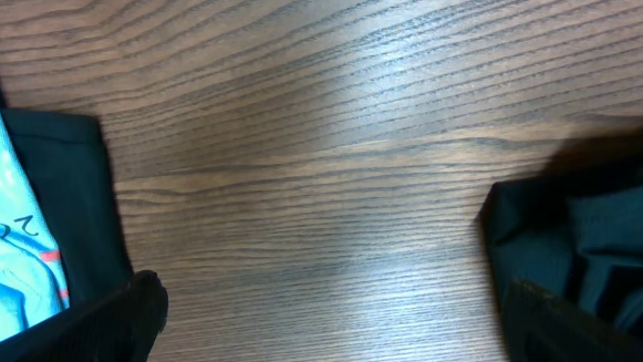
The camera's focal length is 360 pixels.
Still short of the light blue garment @ (21, 275) after the jaws advance 20 centimetres straight ahead? Yes or no?
No
State the lateral offset of the light blue garment @ (21, 275) with respect to the gripper tips.
18.4 centimetres to the left to line up with the light blue garment @ (21, 275).
